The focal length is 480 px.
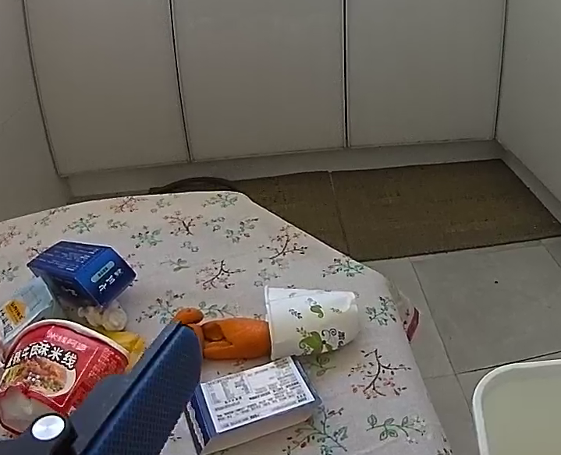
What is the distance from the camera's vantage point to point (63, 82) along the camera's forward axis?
1.098 meters

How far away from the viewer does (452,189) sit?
3.695ft

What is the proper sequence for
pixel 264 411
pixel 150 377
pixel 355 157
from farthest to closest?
pixel 355 157, pixel 264 411, pixel 150 377

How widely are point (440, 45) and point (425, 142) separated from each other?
0.259 m

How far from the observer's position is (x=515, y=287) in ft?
2.672

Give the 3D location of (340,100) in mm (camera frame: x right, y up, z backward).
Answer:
(140, 307, -1129)

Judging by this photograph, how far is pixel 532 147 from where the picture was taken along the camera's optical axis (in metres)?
0.974

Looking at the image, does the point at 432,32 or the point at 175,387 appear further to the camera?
the point at 432,32

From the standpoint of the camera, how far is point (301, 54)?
1.069 meters

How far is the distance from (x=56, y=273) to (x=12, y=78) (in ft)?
2.561

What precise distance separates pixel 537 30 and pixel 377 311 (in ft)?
2.575

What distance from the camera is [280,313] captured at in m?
0.403

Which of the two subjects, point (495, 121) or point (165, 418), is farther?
point (495, 121)

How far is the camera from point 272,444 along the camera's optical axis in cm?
34.1

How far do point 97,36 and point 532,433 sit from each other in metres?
1.147

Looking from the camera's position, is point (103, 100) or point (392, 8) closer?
point (392, 8)

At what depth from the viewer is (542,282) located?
0.811m

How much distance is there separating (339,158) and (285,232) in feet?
2.241

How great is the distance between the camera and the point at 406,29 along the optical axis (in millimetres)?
1031

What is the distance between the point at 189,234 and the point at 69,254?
0.159 meters

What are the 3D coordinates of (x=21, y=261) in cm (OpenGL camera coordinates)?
(-34.6, -4.9, -56.9)

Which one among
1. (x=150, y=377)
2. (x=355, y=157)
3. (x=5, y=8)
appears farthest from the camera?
(x=355, y=157)

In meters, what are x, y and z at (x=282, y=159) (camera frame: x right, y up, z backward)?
(0.002, 0.174, -1.233)
